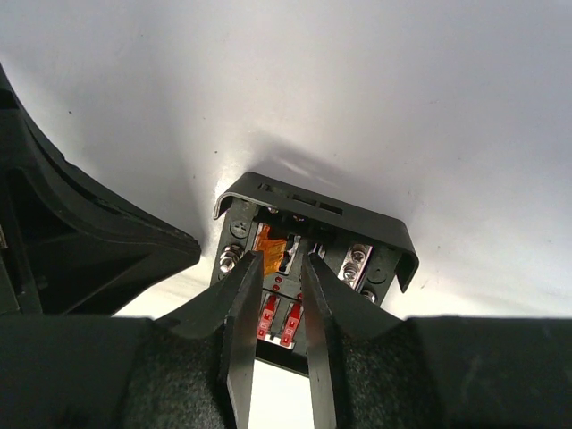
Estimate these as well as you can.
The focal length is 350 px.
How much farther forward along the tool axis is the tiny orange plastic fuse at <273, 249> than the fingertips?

approx. 0.4 in

